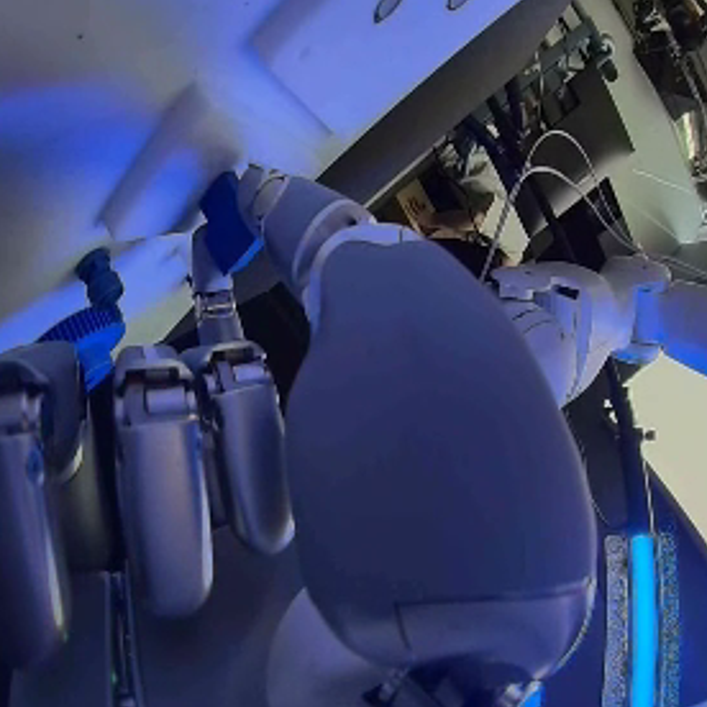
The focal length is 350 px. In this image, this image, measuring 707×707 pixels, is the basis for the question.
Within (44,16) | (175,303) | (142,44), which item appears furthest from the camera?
(175,303)

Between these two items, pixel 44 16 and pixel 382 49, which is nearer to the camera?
pixel 44 16

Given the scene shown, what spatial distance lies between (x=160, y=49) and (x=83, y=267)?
0.254 ft

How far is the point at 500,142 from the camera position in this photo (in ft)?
2.169

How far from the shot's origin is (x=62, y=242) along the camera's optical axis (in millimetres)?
80

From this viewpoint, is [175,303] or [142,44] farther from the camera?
[175,303]

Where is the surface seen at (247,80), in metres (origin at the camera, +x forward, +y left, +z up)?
(0.086, 0.030, 0.065)

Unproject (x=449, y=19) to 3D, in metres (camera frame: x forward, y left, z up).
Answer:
(0.126, -0.049, 0.119)

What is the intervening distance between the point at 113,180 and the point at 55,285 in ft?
0.154

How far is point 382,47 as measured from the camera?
0.114 meters

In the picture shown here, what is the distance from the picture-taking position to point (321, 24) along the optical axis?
0.256 ft

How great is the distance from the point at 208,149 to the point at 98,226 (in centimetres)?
4.3

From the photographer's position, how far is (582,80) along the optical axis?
3.365 feet

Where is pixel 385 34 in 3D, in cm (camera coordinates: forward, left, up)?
(10.5, -1.5, 9.2)

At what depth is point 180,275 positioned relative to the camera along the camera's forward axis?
19.6 cm

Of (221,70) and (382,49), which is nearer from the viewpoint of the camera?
(221,70)

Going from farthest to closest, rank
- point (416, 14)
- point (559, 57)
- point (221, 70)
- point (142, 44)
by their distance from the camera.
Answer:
point (559, 57) → point (416, 14) → point (221, 70) → point (142, 44)

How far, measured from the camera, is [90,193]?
7.5 centimetres

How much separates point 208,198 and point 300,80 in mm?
48

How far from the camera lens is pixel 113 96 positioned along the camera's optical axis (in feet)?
0.183

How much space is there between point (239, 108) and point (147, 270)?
95 millimetres

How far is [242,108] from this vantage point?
94 mm

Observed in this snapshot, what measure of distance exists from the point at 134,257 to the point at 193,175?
0.182 feet
